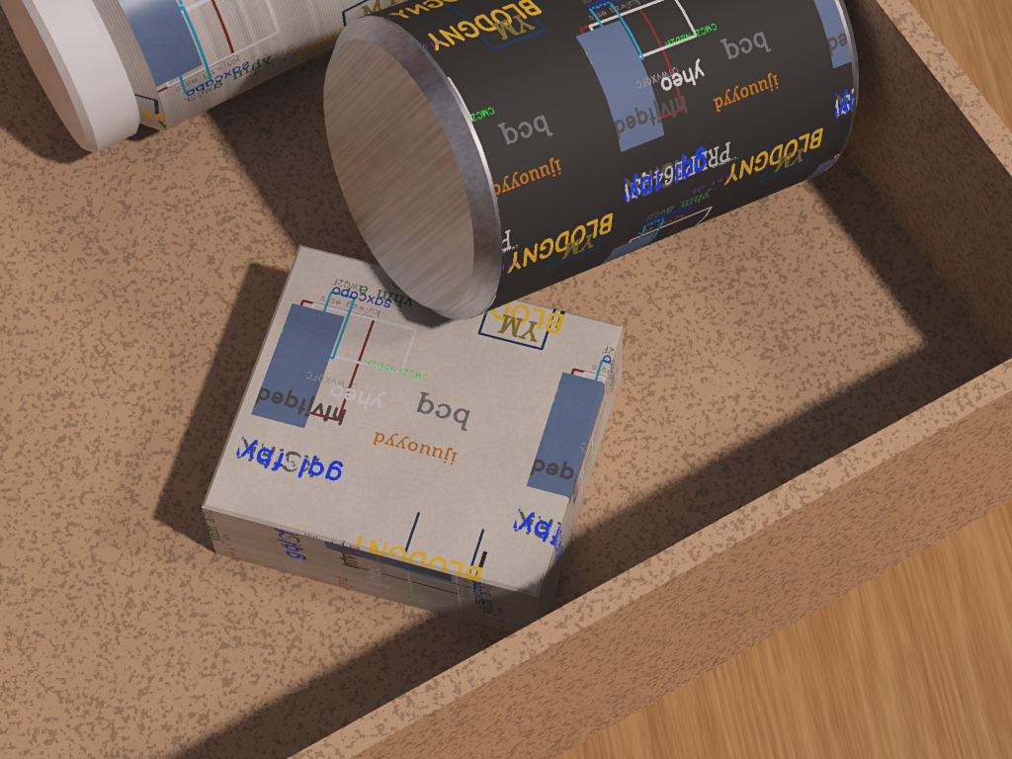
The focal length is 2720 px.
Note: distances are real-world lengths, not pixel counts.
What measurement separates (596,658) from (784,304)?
0.131 metres

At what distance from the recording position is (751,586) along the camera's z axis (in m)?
0.610

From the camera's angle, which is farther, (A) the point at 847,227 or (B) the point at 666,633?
(A) the point at 847,227

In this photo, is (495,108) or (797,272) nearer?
(495,108)

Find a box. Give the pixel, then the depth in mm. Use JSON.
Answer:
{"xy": [415, 444], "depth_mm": 639}

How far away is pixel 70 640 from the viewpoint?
0.651 metres

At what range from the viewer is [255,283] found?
0.692 meters

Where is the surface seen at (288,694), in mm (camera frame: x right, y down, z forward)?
(-52, 74, 643)

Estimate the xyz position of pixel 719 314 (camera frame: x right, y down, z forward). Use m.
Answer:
(0.054, -0.016, 0.684)

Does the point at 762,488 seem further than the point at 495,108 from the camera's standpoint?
Yes

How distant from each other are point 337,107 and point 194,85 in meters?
0.051

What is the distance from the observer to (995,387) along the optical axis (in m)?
0.594

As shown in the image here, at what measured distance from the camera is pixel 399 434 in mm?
640

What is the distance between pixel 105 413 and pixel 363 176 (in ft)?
0.305

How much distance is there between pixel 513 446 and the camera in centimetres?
63.8

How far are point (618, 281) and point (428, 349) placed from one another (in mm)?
64

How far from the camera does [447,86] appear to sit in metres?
0.598

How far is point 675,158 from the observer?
0.623 meters
